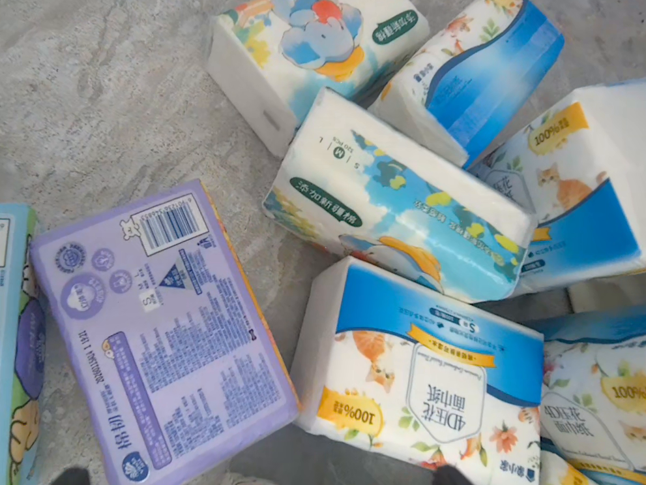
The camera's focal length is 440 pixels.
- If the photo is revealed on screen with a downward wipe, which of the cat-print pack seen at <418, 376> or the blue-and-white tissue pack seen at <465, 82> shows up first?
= the blue-and-white tissue pack
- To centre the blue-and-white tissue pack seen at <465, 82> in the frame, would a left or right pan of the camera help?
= right
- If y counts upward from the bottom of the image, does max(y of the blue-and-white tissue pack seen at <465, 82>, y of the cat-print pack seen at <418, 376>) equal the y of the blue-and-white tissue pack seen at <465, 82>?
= yes
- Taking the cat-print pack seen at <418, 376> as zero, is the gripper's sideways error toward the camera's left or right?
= left
